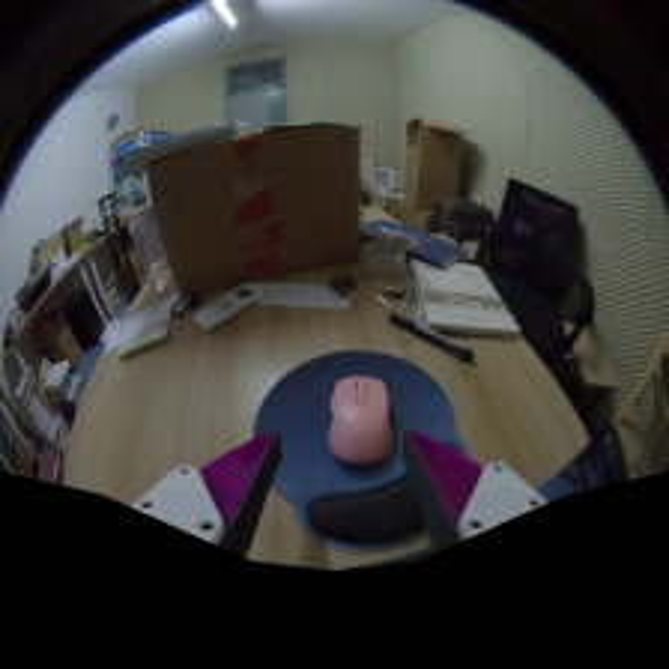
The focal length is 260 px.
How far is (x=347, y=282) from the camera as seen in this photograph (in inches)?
19.95

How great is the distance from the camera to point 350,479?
0.23 m

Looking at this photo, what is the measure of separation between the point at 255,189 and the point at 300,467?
1.492 feet

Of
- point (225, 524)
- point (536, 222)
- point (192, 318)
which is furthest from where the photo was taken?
point (536, 222)

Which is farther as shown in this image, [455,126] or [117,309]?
[117,309]

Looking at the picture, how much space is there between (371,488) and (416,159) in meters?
2.28

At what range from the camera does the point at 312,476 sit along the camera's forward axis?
0.23 m

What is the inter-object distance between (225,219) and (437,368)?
1.474 ft

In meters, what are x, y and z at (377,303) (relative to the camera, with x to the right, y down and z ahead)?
(0.076, -0.055, 0.461)

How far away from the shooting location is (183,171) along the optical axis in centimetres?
34.5

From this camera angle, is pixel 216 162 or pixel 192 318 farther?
pixel 192 318

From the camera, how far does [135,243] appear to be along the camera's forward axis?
1.544 ft

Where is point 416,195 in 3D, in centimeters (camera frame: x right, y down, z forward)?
(67.9, -114.8, 188.1)

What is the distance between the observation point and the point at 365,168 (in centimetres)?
296.2

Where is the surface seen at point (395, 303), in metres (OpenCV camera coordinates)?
(0.109, -0.055, 0.461)

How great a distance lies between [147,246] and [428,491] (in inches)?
27.13

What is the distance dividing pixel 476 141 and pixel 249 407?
243.8 cm

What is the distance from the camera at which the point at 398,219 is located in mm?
2286

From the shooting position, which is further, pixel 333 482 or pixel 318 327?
pixel 318 327

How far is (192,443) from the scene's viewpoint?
0.845 ft

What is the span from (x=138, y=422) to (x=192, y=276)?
12.89 inches

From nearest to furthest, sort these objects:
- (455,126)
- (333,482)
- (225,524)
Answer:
(225,524), (333,482), (455,126)

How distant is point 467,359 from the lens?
13.37 inches
